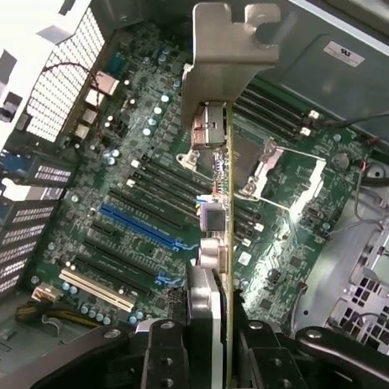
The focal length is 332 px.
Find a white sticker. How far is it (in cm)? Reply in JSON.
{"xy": [343, 52], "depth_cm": 26.0}
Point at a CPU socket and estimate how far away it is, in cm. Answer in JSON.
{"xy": [252, 168], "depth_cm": 36.8}
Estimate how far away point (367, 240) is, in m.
0.394
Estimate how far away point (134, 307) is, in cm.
36.7
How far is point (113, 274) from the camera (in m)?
0.362
